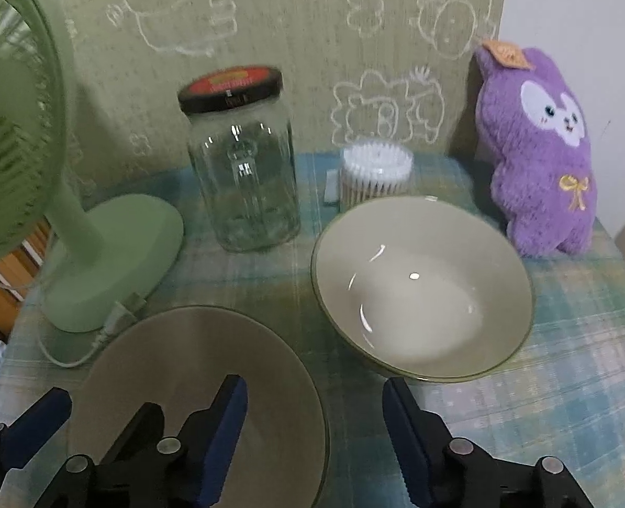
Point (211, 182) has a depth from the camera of 0.21 metres.
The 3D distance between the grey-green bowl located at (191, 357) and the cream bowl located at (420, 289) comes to 0.14 metres.
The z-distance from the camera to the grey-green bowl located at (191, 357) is 0.15 metres.
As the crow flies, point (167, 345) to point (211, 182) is 0.12 metres.
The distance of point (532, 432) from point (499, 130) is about 0.25 metres.
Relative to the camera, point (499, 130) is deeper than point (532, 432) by 0.09 metres.
